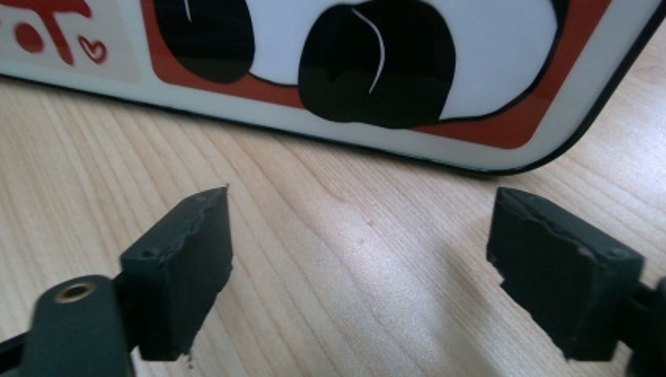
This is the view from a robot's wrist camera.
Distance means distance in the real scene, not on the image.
Between the spot at pixel (135, 167) and the spot at pixel (570, 40), how far is it?
Answer: 158 mm
Between the spot at pixel (187, 21) and the spot at pixel (329, 264), how far is it?
Answer: 98 mm
Between the spot at pixel (395, 189) and the spot at pixel (451, 107), how far is it?
Answer: 36 mm
Who is nearer to the camera, the spot at pixel (395, 189) or the spot at pixel (570, 40)?
Answer: the spot at pixel (570, 40)
The spot at pixel (135, 167) nearer to the lens than the spot at pixel (187, 21)?
Answer: no
Please report the distance between the lens and the spot at pixel (618, 170).
Answer: 133 mm
What's the distance to the spot at pixel (329, 264) from the camera position?
Answer: 118 mm
How far off is the spot at pixel (451, 107) from whoever took this picture?
Answer: 114 mm
